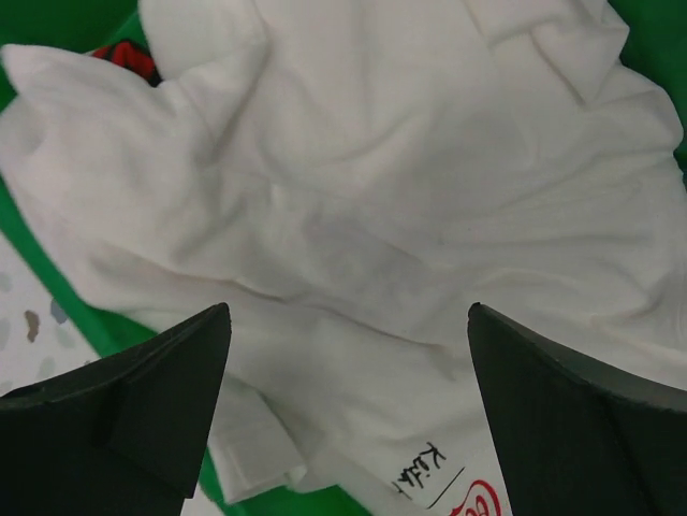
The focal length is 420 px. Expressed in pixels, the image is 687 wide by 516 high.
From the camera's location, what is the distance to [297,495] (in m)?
0.188

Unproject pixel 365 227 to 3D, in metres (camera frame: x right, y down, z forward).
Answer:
(0.006, -0.017, 0.189)

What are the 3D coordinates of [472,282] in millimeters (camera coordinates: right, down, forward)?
(54, 8, 189)

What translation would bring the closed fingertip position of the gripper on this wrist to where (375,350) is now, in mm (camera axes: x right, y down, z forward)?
(12, 21, 42)

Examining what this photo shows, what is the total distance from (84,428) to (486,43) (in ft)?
0.626

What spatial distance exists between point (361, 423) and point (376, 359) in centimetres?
3.1

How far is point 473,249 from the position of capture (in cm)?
18.7

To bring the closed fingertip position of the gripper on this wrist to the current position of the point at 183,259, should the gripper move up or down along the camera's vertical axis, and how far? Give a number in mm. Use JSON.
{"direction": "up", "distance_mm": 20}

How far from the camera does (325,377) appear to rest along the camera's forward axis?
191mm

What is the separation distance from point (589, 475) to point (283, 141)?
0.157 meters

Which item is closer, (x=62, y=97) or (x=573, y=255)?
(x=62, y=97)

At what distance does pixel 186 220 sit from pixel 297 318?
6.3 centimetres

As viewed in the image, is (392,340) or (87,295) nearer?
(87,295)

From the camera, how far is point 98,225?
0.154 m

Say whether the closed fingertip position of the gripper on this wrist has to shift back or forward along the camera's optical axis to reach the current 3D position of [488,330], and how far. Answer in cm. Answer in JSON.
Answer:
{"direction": "back", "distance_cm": 2.1}

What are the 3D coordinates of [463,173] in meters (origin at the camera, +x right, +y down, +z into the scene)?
(0.049, -0.040, 0.185)

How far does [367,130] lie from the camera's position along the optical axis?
0.184 meters

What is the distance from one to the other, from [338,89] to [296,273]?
0.081 m

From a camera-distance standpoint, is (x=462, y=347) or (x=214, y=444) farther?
(x=462, y=347)

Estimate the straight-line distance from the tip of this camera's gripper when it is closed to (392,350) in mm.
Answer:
51

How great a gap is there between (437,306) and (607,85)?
114 mm

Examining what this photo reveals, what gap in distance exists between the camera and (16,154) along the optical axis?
0.517 feet

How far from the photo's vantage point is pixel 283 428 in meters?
0.189

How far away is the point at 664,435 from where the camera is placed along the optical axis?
0.184ft

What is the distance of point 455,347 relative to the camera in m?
0.191
